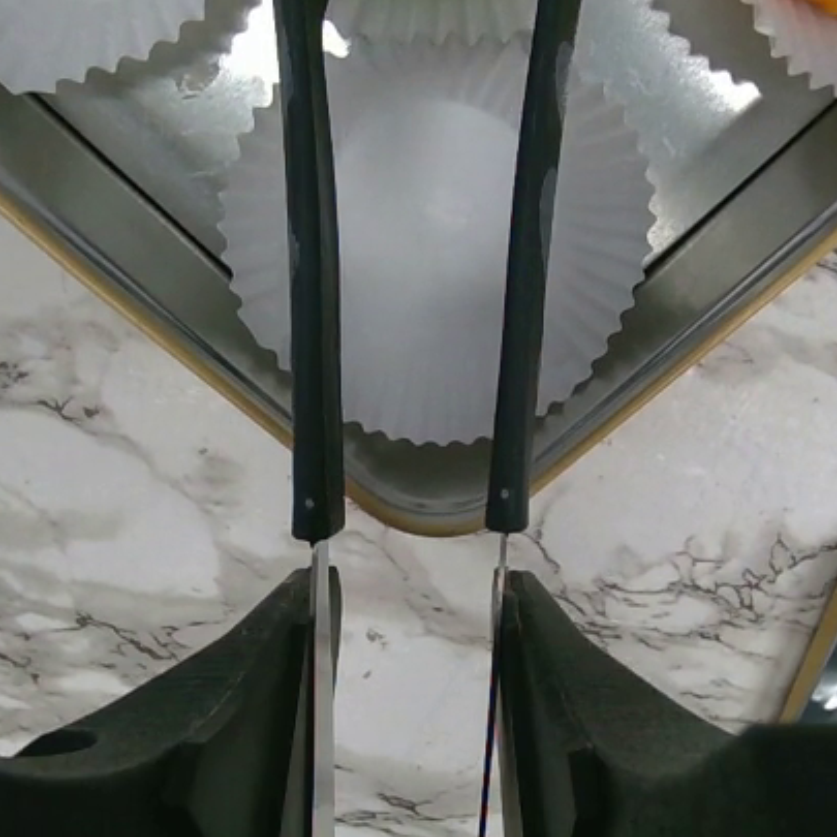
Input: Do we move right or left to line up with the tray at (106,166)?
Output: left
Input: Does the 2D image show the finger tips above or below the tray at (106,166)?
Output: below
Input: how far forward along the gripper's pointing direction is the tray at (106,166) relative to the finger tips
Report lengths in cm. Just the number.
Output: 8.1
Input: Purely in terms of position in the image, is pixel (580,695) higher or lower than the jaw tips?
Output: lower
